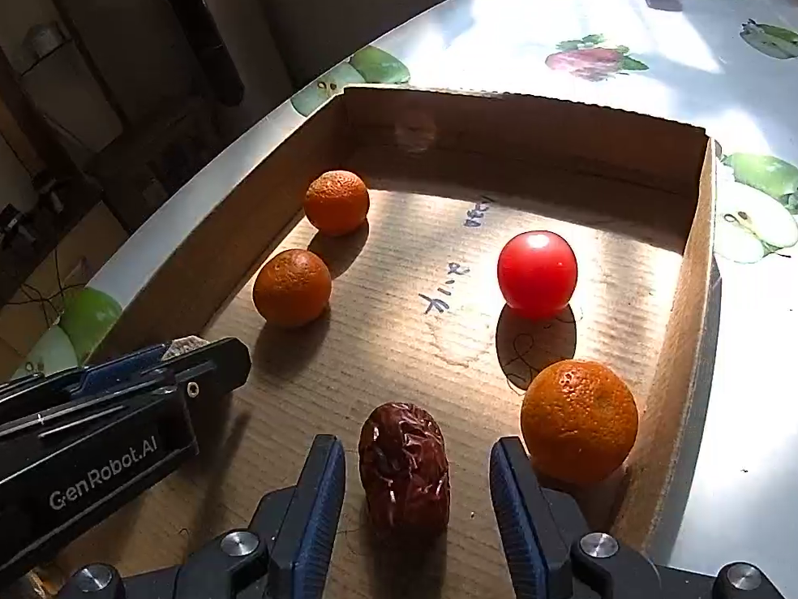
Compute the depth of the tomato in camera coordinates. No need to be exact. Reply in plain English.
The depth of the tomato is 0.17 m.
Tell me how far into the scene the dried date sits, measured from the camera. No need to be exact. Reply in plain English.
Along the camera's viewing axis, the dried date is 0.13 m out.
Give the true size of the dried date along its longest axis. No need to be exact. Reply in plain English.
The overall length of the dried date works out to 0.04 m.
